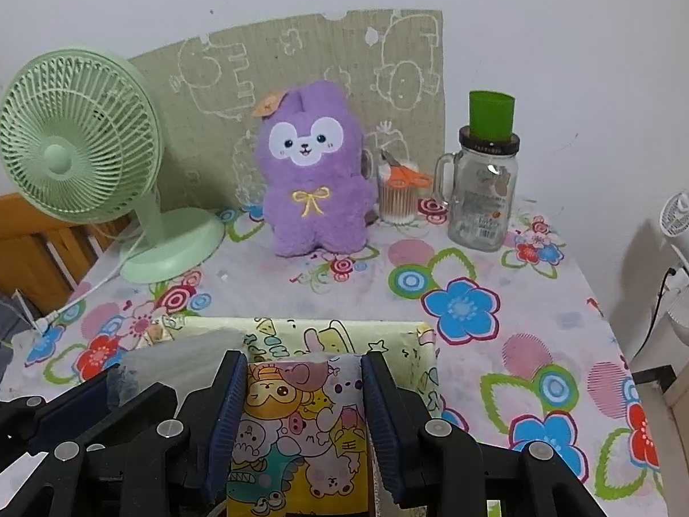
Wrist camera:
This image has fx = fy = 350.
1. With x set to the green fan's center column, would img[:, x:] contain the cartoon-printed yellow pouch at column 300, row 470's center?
Yes.
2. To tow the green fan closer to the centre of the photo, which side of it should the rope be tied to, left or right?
Right.
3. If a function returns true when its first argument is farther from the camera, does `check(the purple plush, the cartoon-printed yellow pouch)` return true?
Yes.
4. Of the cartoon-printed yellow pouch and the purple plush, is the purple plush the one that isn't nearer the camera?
Yes.
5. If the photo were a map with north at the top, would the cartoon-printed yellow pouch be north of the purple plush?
No.
